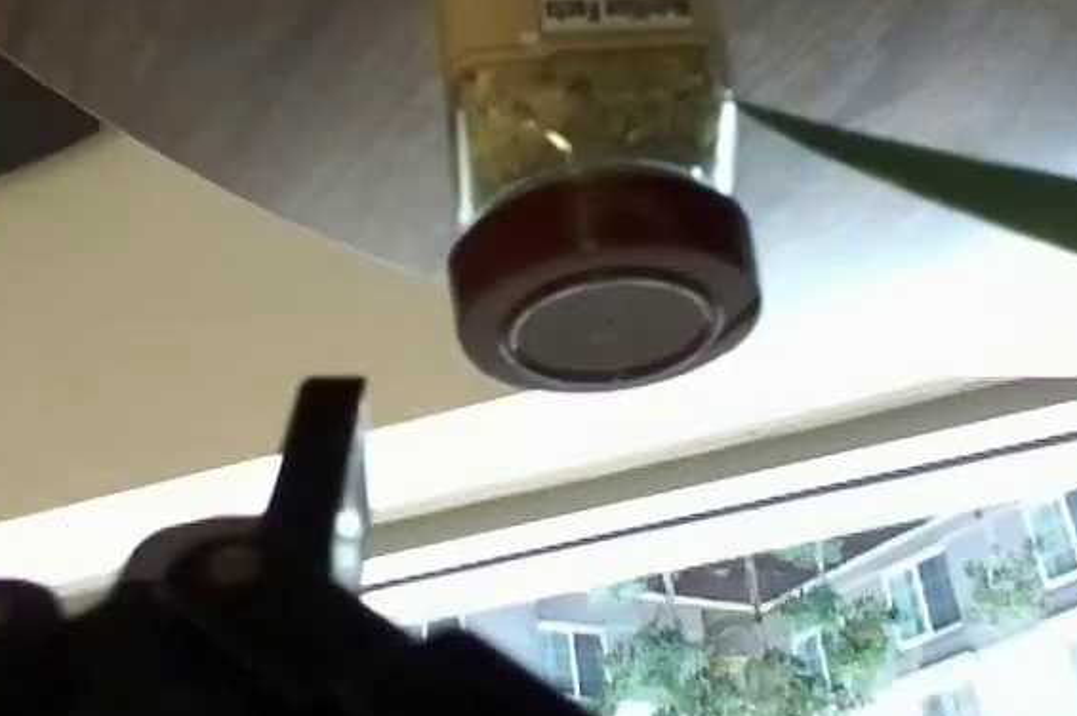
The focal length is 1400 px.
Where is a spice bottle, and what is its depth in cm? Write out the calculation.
Location: (605, 284)
Opposite edges: (445, 79), (725, 48)
Span in the image = sqrt((725 - 445)^2 + (79 - 48)^2) = 282 px
Physical span: about 4.1 cm
Depth = focal length * physical span / span in the image = 1400 * 4.1 / 282 = 20.4 cm
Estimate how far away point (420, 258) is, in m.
0.374
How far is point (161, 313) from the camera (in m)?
0.999
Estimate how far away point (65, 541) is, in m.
0.998
